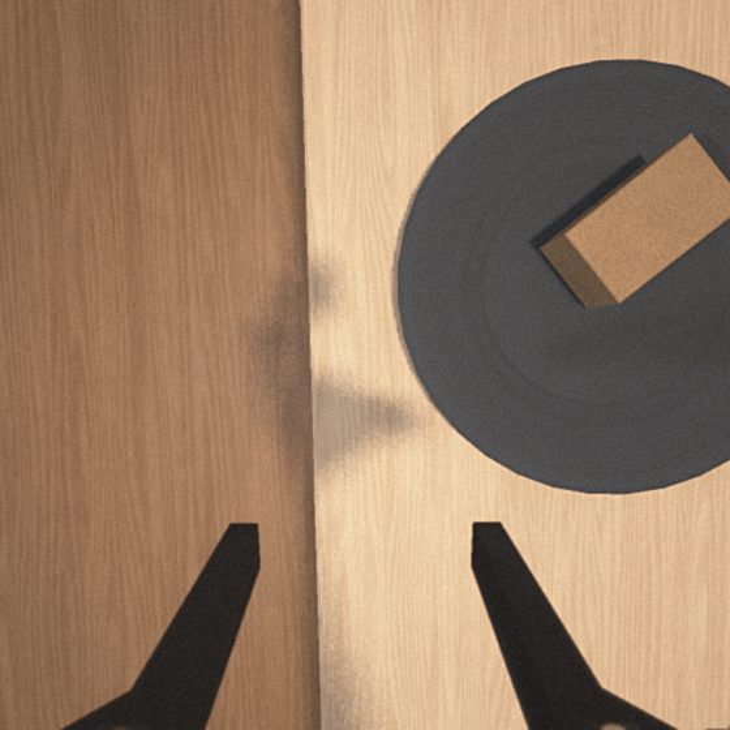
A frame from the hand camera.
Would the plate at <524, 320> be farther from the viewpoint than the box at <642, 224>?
Yes.
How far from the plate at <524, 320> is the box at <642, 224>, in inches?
3 in.
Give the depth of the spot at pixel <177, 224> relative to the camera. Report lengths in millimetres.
1187 mm.
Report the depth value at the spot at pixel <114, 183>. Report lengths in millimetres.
1187 mm.
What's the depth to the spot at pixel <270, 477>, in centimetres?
121 cm.
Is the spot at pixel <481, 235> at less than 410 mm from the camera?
Yes.
